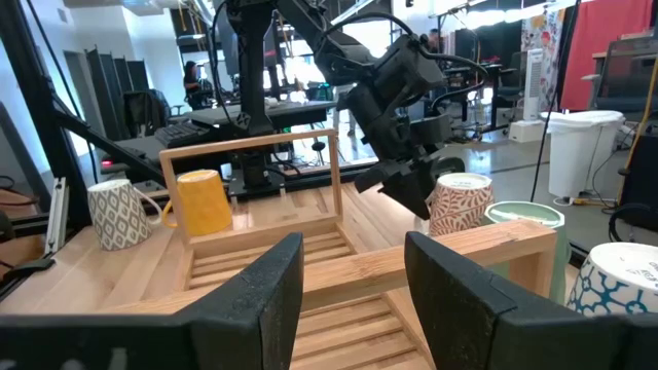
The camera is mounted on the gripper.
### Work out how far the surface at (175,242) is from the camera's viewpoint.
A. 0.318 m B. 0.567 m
B.

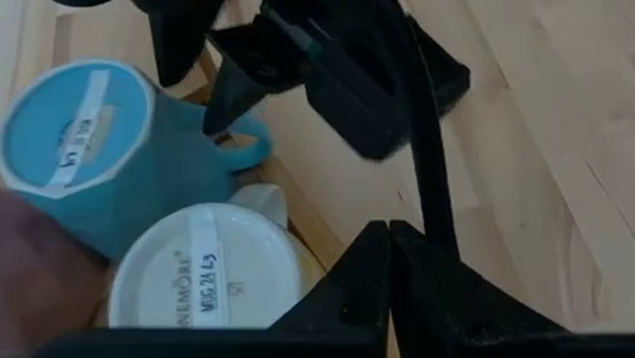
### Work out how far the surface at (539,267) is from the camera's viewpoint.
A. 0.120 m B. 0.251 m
B.

